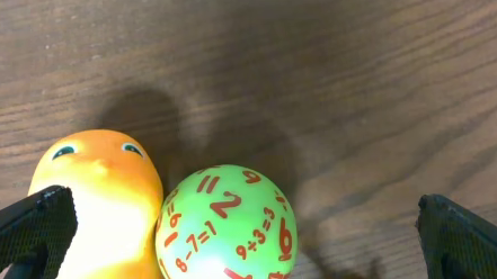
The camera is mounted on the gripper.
Query: To push the green numbered ball away from the yellow duck, which side of the green numbered ball does my hand go on, left or right, from the camera's view?
Result: left
Query: Sweeping your eyes right to left across the picture, which one do you see second, the yellow duck or the green numbered ball?
Result: the yellow duck
